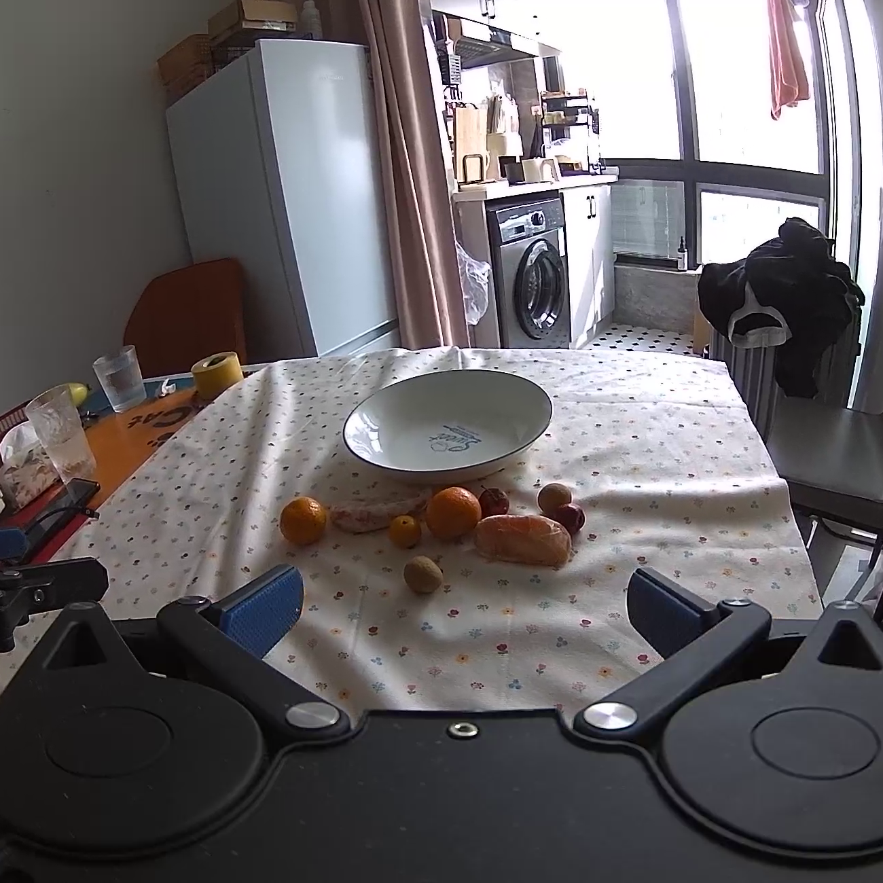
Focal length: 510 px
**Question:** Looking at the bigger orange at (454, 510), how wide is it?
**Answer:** 4.3 cm

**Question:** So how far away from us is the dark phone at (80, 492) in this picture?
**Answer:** 50.2 cm

